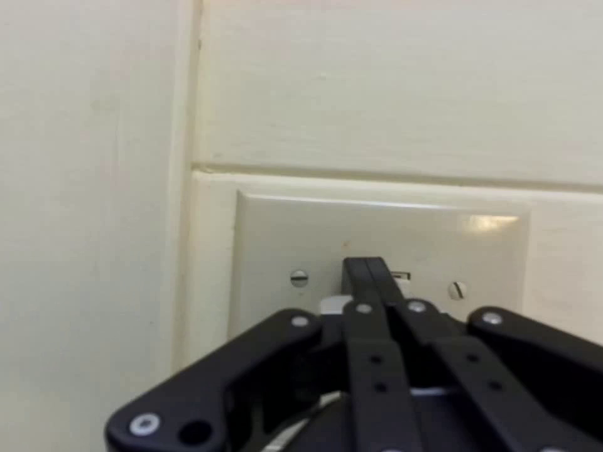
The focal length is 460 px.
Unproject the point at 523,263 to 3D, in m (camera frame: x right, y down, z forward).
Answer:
(0.083, 0.014, 0.176)

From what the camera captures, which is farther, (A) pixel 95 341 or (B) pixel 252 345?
(A) pixel 95 341

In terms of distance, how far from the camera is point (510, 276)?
0.175m

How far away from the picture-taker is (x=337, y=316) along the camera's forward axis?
13.3 centimetres

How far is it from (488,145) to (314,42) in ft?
0.253

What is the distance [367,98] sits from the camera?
0.178m

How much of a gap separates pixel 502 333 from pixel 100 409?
0.139 metres

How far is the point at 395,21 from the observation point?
177 millimetres

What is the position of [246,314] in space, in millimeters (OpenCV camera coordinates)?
(-21, 34, 176)

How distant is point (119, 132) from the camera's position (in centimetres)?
16.6

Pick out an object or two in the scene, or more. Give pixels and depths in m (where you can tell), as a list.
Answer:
- white switch lever (402, 287)
- cream switch plate (281, 226): 0.176 m

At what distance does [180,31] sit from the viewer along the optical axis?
16.9 centimetres

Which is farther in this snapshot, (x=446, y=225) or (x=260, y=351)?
(x=446, y=225)

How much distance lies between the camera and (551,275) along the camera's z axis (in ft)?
0.587

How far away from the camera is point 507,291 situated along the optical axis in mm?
175

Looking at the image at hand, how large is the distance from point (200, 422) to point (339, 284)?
0.095 meters

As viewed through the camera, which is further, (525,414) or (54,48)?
(54,48)

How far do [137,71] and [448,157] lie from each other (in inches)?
4.72
